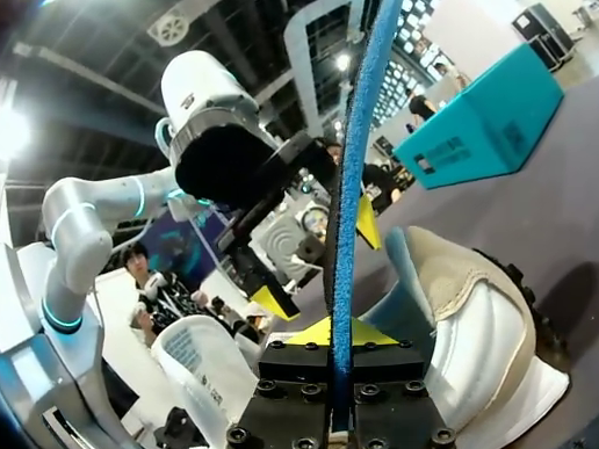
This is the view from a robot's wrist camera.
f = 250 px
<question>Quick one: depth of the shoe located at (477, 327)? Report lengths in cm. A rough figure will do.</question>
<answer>6 cm</answer>
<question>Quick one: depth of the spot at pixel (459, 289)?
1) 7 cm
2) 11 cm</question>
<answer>1</answer>
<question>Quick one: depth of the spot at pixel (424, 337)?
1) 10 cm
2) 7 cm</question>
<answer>1</answer>
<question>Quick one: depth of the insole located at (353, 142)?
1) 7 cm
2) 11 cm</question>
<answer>1</answer>
